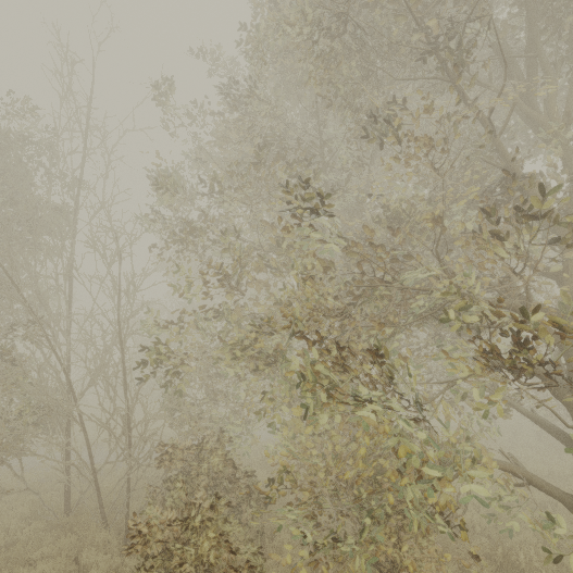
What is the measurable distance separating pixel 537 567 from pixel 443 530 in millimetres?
5116

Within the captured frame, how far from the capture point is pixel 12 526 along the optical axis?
8.44m

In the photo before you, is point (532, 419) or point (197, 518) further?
point (532, 419)

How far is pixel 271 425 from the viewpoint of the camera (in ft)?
20.6

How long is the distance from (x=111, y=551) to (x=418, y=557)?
672 cm

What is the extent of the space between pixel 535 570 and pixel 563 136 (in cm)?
834

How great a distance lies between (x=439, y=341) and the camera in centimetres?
532

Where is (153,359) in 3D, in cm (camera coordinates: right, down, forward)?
(-253, 139, 638)

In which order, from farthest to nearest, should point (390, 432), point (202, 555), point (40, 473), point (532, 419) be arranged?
1. point (40, 473)
2. point (532, 419)
3. point (202, 555)
4. point (390, 432)

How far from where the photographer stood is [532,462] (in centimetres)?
1355

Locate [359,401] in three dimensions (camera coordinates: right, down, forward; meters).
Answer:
(0.74, 1.21, 3.65)

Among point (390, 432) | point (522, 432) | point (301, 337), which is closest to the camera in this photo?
point (390, 432)

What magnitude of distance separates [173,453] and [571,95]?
34.8ft

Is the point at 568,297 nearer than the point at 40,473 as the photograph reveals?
Yes

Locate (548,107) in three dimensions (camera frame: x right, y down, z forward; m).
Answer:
(4.69, -3.22, 6.71)

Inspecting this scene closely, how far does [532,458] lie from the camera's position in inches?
566

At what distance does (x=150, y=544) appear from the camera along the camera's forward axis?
4924mm

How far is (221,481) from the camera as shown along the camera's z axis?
27.8 feet

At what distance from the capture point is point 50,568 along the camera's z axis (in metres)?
6.79

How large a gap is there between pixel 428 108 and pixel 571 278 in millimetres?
4070

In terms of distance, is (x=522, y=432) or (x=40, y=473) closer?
(x=40, y=473)

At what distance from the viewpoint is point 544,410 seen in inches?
614

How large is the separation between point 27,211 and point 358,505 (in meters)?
9.80
